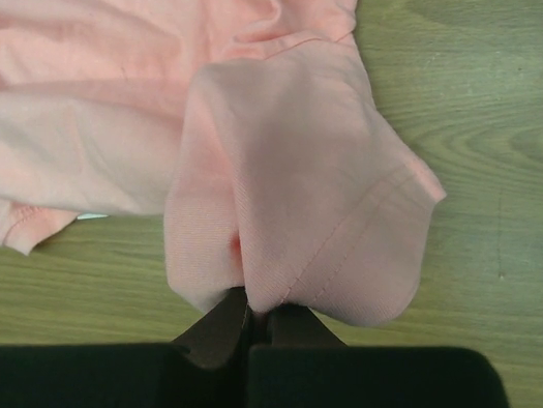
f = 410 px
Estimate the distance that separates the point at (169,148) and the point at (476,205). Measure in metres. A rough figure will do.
0.17 metres.
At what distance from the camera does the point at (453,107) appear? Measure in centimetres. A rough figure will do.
20 centimetres.
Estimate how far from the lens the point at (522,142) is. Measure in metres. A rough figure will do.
0.20 metres.
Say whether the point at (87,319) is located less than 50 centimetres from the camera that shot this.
Yes.
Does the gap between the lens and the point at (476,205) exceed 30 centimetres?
No.
